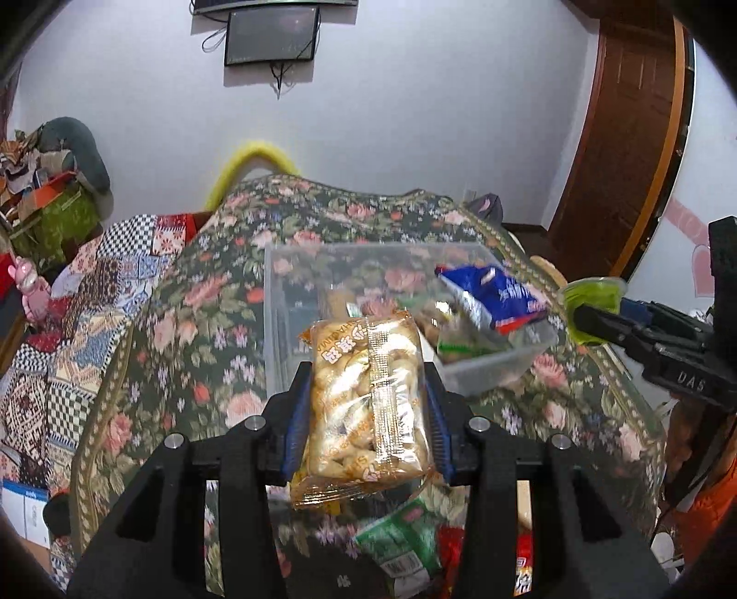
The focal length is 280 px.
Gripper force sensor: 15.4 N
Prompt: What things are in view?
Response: Snack bags, clear bin, floral cloth, grippers, patchwork fabric, door, wall screen

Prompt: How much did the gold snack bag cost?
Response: I can't tell its price from the photo.

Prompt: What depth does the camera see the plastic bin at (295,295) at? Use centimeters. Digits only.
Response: 30.7

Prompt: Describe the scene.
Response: A black gripper holds a gold, see-through snack bag above a surface covered in dark floral cloth. A clear plastic bin with more packets sits behind it, and another gripper at the right holds a green-topped container. Patchwork fabric is on the left, with a brown door and a wall-mounted screen in the background.

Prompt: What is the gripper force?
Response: 15.4 N

